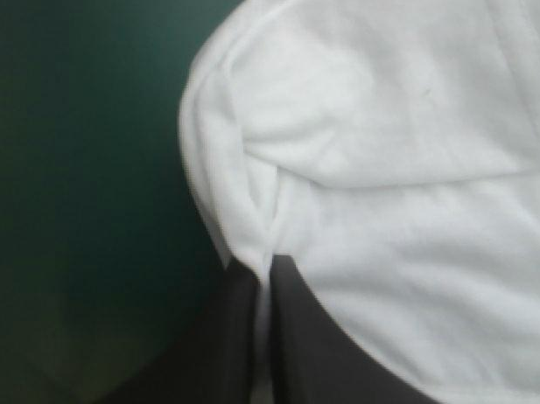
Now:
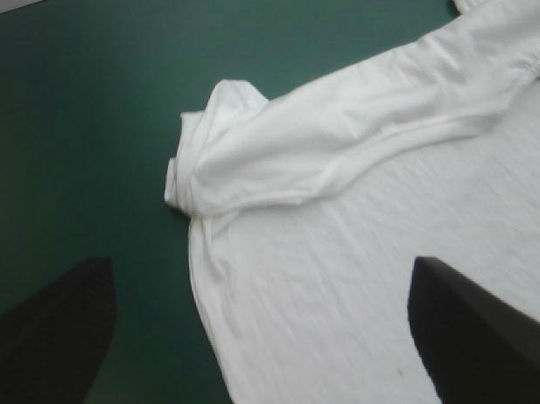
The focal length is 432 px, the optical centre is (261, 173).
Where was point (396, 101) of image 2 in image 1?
out of view
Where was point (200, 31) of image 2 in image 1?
out of view
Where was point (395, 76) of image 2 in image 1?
out of view
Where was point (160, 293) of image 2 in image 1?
out of view
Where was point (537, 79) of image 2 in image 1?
out of view
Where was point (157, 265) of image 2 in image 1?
out of view
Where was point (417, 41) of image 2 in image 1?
out of view
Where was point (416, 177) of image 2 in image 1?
out of view
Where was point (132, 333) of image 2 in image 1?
out of view
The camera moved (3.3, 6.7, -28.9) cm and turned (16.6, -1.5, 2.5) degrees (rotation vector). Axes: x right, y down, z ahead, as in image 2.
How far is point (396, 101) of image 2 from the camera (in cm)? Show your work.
Same point in image 1: out of view, so can't triangulate
Depth ≈ 39.1 cm
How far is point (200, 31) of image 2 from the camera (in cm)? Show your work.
Same point in image 1: out of view, so can't triangulate
Depth ≈ 42.9 cm
